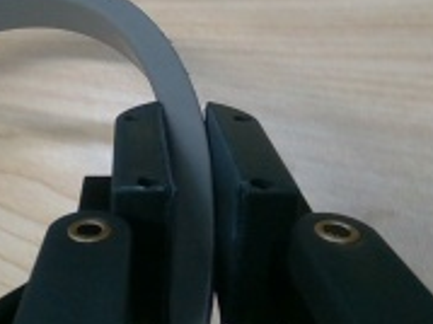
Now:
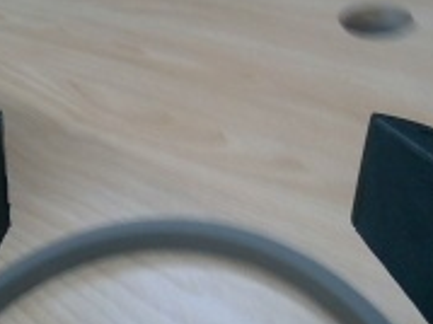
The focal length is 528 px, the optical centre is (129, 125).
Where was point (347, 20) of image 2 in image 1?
out of view
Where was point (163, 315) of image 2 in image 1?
out of view
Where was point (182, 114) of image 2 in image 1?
out of view
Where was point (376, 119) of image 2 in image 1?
on the gripper
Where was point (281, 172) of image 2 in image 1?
out of view
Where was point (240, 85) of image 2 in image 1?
out of view
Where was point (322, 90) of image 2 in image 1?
out of view
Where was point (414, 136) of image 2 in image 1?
on the gripper
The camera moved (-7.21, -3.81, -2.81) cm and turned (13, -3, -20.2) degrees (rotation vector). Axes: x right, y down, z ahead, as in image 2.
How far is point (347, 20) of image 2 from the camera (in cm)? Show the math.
In image 1: out of view, so can't triangulate
Estimated depth ≈ 39.5 cm
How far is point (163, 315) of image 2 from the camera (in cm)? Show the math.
In image 1: out of view, so can't triangulate
Estimated depth ≈ 23.0 cm
